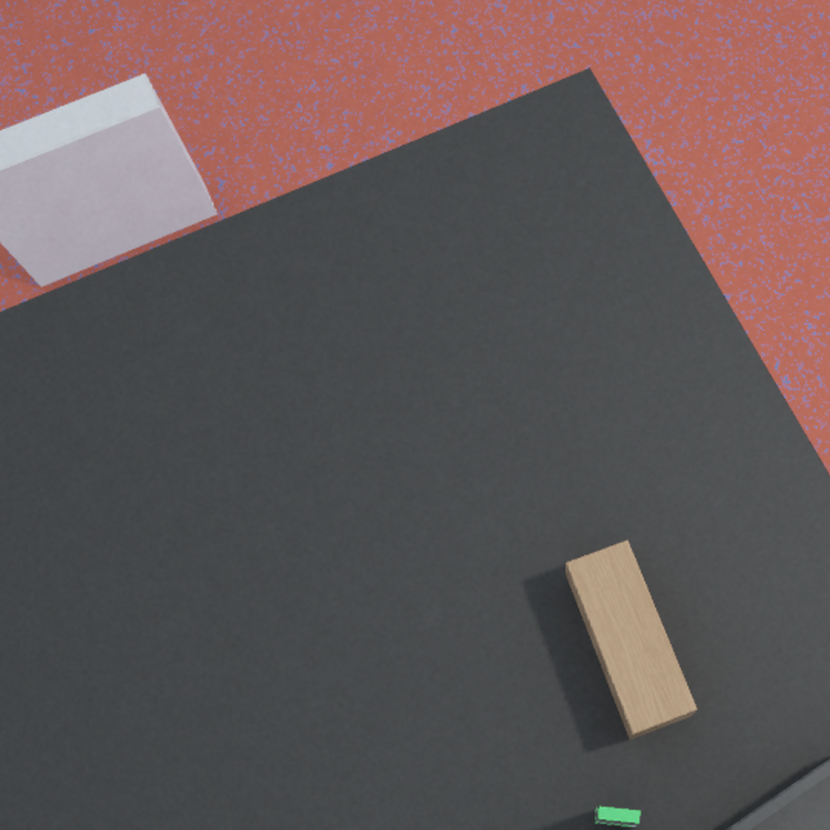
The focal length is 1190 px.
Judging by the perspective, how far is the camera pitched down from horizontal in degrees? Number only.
68

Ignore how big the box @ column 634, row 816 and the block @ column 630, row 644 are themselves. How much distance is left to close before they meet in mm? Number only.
53

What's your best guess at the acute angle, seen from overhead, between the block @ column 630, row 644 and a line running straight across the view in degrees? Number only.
72

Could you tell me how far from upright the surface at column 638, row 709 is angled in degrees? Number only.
90

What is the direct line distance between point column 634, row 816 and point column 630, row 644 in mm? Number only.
127

